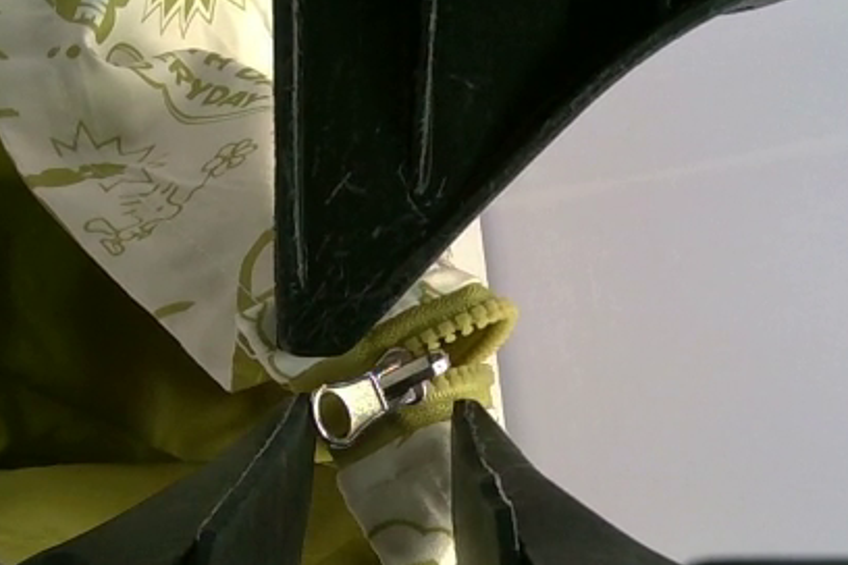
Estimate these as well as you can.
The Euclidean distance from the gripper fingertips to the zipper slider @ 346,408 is 0.6 cm.
